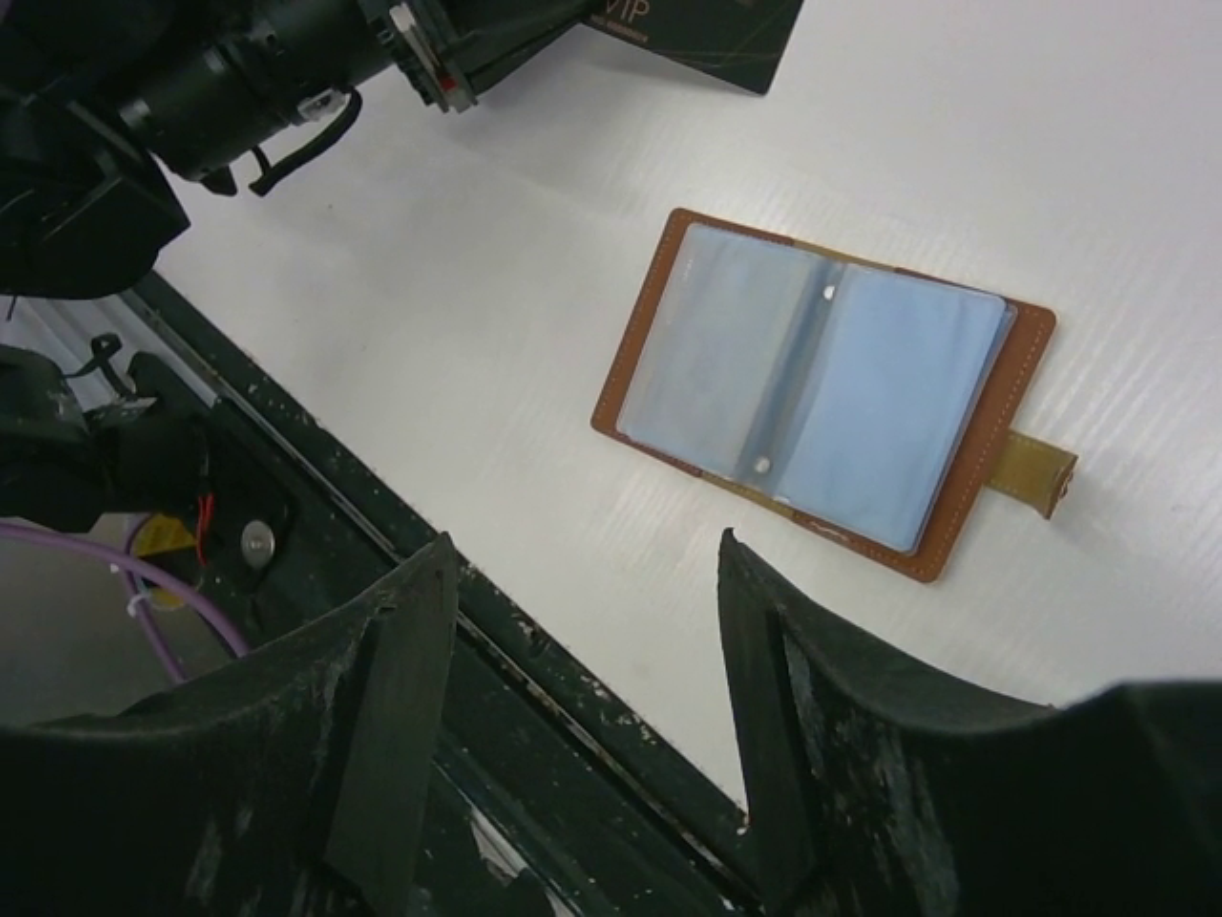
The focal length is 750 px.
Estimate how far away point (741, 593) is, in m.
0.12
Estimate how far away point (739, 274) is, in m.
0.31
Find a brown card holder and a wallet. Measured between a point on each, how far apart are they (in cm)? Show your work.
Brown card holder: at (1033, 472), depth ≈ 25.6 cm
Wallet: at (842, 390), depth ≈ 28.1 cm
Offset across the image ≈ 6.6 cm
Depth offset = 28.1 − 25.6 = 2.5 cm
Total distance = √(offset across the image² + depth offset²) = √(6.6² + 2.5²) = 7.1 cm
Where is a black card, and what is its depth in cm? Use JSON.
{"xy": [732, 39], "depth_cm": 31.8}
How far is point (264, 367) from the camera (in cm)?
46.3
